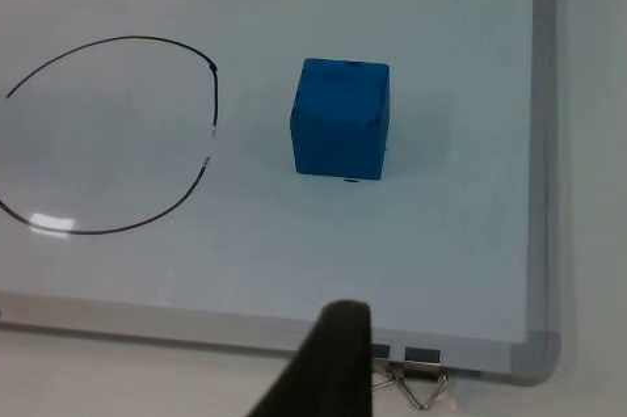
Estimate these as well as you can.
Question: Which lies at the greater depth: the whiteboard @ column 160, row 15 or the blue cube @ column 341, row 106? Answer in a sentence.
Answer: Given the whiteboard @ column 160, row 15 and the blue cube @ column 341, row 106, the farther one from the lens is the whiteboard.

Question: Am I right that the blue cube @ column 341, row 106 is wider than 8 cm?
Answer: no

